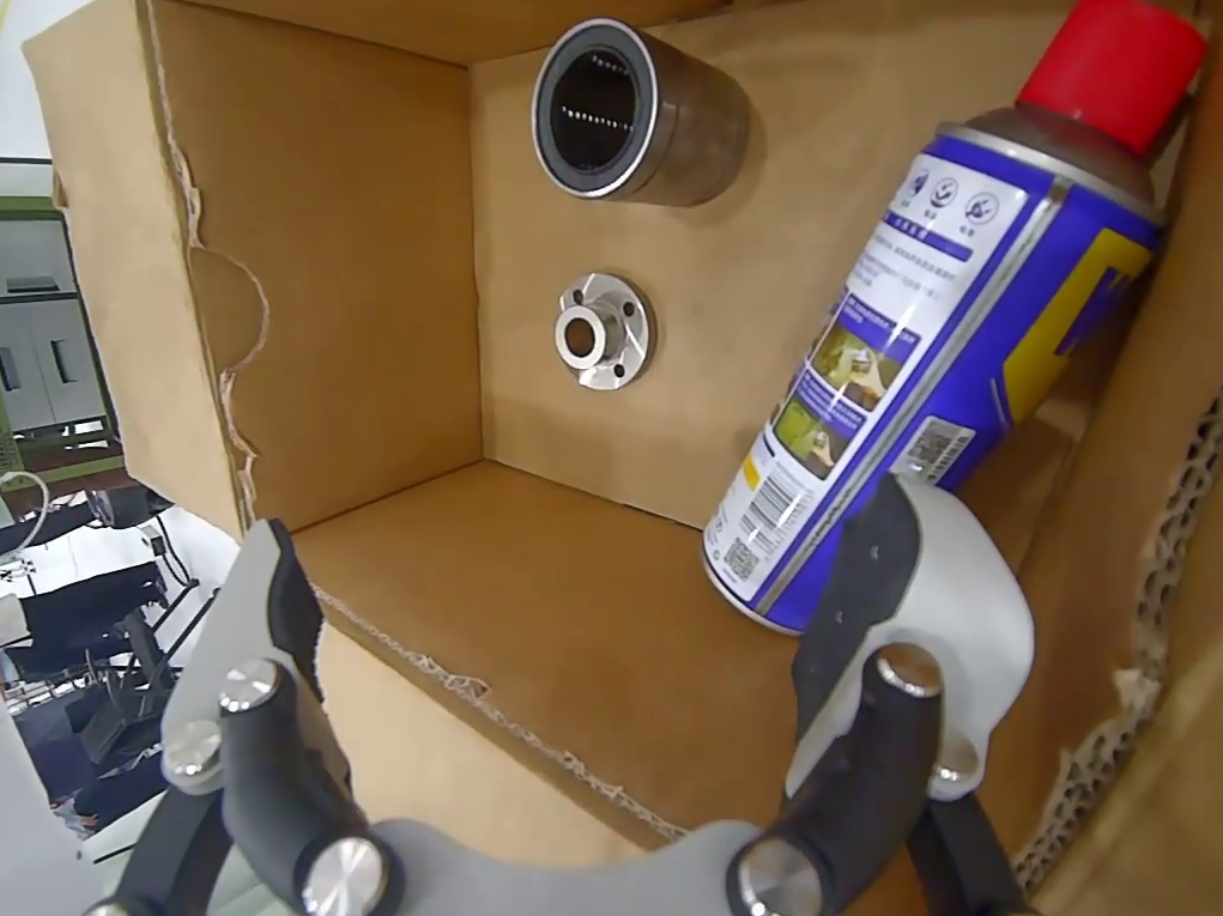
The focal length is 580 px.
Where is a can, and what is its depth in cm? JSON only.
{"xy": [956, 323], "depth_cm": 14.3}
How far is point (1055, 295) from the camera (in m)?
0.132
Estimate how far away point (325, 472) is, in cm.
26.9
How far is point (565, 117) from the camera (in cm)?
19.4
